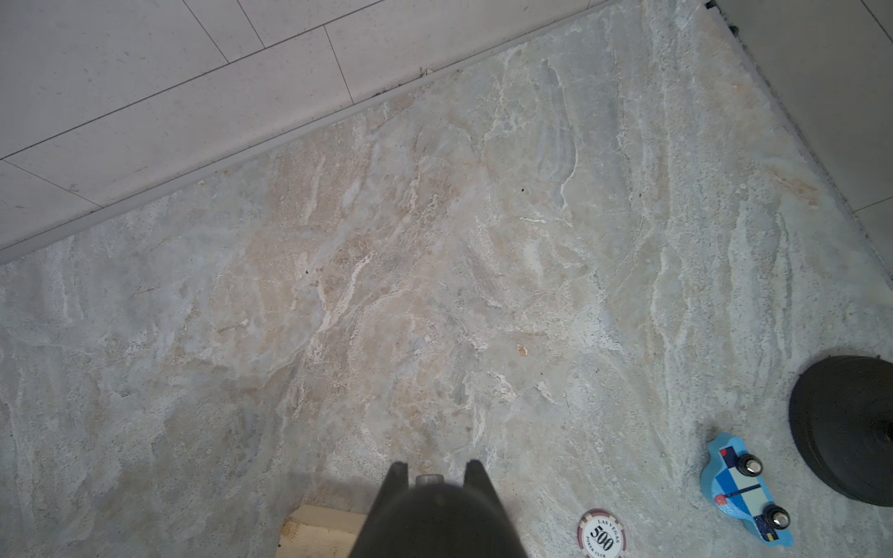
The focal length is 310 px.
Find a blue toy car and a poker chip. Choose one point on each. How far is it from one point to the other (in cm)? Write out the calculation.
Blue toy car: pixel (747, 487), depth ≈ 25.9 cm
Poker chip: pixel (601, 534), depth ≈ 27.6 cm
Difference in the image plane ≈ 12.2 cm
Depth difference = 27.6 - 25.9 = 1.7 cm
Straight-line distance = sqrt(difference in the image plane^2 + depth difference^2) = sqrt(12.2^2 + 1.7^2) = 12.3 cm
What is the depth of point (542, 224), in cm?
32.9
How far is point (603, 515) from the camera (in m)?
0.279
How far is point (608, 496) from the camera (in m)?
0.282
